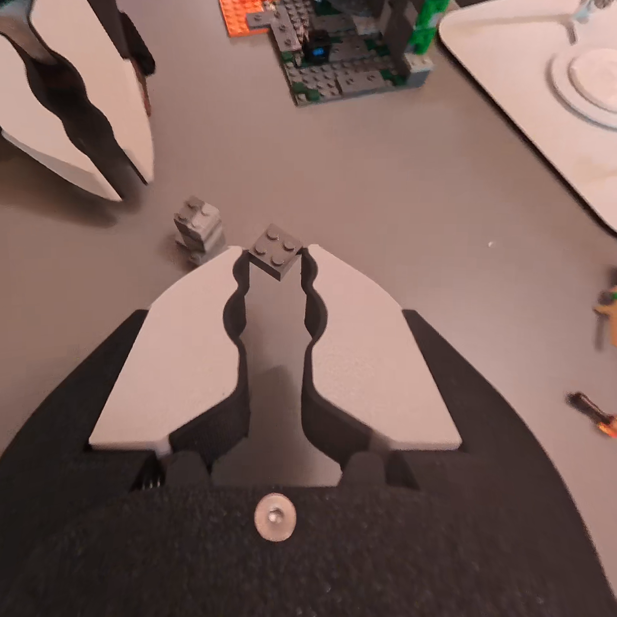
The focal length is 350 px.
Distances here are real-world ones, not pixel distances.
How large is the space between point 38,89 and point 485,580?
225 mm

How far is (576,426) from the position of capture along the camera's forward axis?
0.629 ft

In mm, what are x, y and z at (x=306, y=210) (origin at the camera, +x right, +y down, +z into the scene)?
(-3, -61, 208)

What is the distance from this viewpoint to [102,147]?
203 mm

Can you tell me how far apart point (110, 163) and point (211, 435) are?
20.6 cm

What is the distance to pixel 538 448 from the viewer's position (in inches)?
2.74

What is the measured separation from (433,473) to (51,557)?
5.7 cm

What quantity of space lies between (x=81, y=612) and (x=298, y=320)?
151mm

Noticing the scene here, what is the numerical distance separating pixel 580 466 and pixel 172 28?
376 millimetres

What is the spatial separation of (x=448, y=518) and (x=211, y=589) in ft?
0.11

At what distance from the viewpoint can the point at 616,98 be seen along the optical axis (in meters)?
0.25

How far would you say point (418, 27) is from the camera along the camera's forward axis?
0.716ft

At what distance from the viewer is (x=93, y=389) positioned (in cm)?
7.0

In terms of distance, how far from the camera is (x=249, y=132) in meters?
0.22

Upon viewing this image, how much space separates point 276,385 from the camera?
0.583ft

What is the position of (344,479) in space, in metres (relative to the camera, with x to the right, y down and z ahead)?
(0.005, 0.028, 0.062)

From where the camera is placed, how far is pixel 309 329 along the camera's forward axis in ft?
0.36

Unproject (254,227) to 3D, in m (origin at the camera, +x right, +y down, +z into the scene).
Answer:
(-0.034, -0.049, 0.201)
